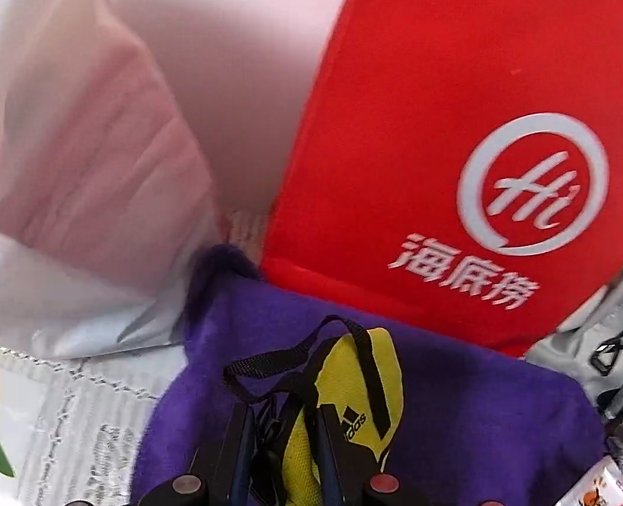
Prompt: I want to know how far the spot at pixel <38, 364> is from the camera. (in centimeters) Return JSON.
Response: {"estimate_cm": 15.9}

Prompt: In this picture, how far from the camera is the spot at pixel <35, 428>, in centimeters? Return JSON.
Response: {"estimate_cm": 13.5}

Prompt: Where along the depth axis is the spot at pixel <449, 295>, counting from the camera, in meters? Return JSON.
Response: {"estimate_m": 0.207}

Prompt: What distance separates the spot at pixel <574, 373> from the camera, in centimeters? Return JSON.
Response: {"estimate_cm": 25.9}

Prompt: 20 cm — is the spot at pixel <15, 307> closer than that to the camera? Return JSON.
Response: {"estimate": true}

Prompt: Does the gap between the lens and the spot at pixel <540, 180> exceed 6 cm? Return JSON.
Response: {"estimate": true}

